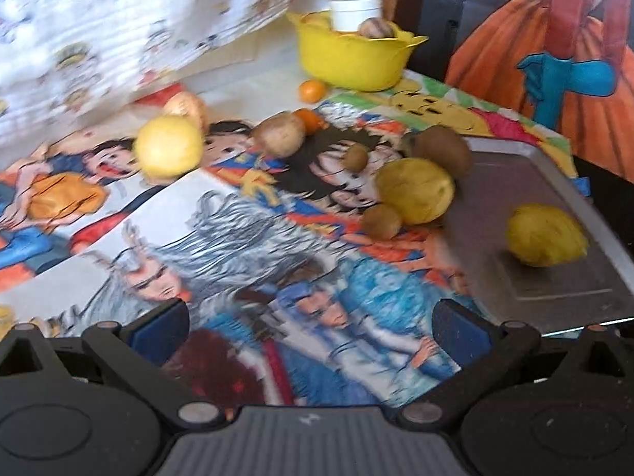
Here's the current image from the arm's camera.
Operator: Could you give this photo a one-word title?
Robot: Fruits
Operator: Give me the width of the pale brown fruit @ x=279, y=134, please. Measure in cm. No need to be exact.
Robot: approx. 5 cm
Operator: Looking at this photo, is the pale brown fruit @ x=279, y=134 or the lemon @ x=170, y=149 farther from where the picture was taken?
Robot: the pale brown fruit
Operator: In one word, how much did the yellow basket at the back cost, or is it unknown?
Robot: Unknown
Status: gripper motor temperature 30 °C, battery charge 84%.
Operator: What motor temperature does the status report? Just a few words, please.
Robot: 30 °C
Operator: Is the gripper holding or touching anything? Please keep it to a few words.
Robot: No, it's empty.
